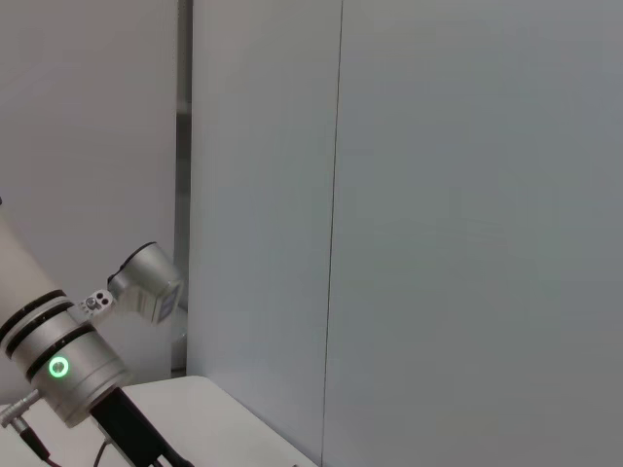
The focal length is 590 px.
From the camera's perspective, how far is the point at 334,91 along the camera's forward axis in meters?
0.610

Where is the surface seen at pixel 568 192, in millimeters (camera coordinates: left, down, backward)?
(-169, -29, -403)

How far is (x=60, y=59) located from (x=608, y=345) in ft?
2.423

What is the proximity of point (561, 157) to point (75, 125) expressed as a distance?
2.139 feet

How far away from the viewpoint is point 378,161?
557mm

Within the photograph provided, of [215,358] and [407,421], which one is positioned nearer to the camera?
[407,421]

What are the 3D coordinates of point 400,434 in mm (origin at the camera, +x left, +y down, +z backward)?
(-76, 184, -547)

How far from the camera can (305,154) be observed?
0.657 metres

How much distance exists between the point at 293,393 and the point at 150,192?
0.389 metres

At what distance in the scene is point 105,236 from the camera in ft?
2.808

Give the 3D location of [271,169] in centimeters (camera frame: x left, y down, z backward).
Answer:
(5.7, -7.9, -71.8)

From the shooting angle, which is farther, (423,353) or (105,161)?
(105,161)

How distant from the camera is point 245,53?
0.762m

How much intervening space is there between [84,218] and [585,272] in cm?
67.3

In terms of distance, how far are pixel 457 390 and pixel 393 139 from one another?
226 millimetres

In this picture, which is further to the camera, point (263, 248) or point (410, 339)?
point (263, 248)

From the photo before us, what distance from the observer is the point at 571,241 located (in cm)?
40.1

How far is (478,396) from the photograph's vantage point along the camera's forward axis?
471 mm

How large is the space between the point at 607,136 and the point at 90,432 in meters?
0.636

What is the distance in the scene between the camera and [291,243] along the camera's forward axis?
0.687 meters

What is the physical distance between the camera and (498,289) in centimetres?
45.0
